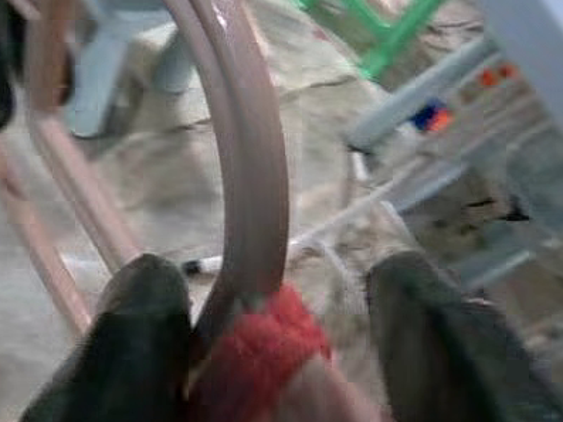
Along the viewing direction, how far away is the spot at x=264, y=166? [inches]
That's 3.1 inches.
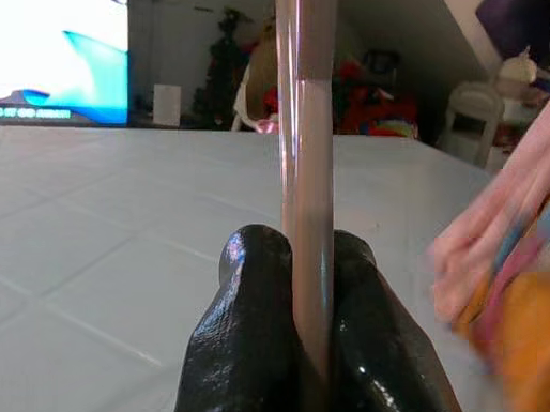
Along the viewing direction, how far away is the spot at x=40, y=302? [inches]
That's 11.4 inches.
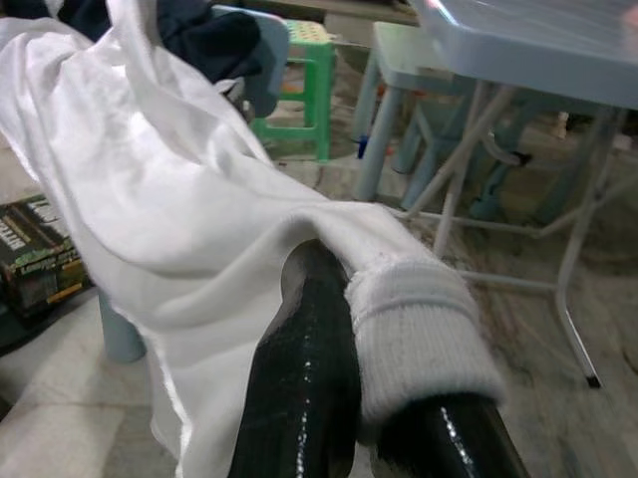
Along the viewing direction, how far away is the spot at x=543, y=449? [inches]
That's 34.0 inches.
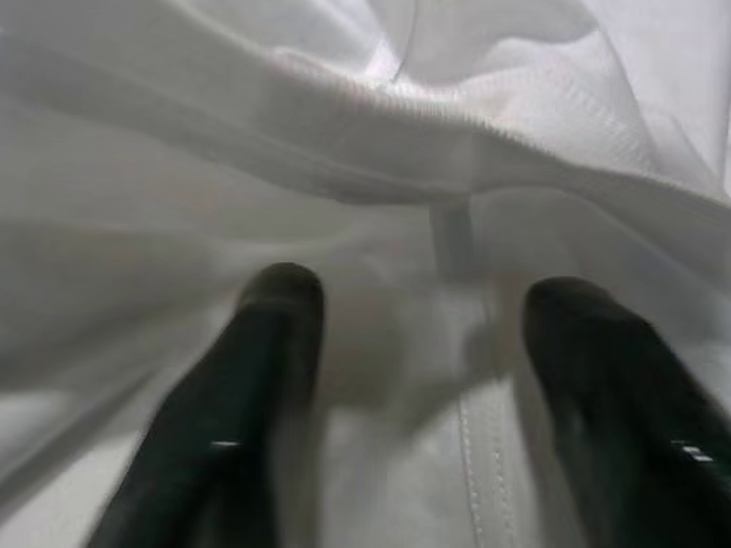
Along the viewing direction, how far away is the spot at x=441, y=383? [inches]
That's 4.3 inches.
